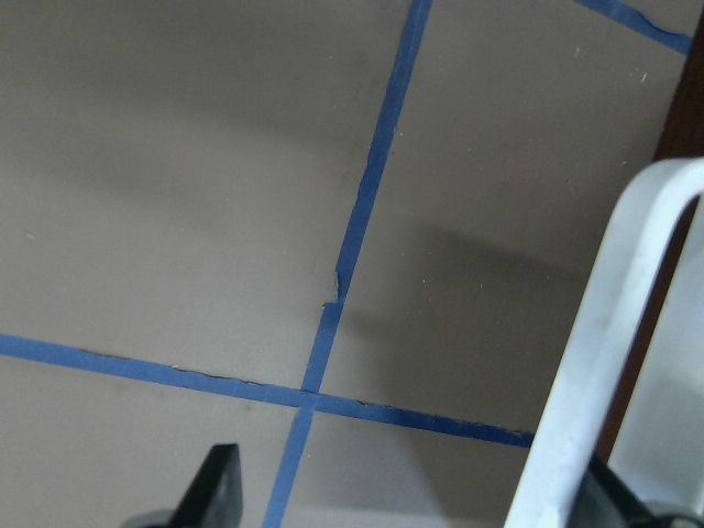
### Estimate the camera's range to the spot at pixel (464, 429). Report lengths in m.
0.299 meters

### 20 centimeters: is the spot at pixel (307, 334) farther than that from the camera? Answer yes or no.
yes

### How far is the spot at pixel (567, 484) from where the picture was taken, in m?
0.131 meters

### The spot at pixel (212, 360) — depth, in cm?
25.7 centimeters

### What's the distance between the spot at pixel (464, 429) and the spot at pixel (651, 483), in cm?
14.0 centimeters

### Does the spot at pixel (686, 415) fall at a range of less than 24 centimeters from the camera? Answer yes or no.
yes

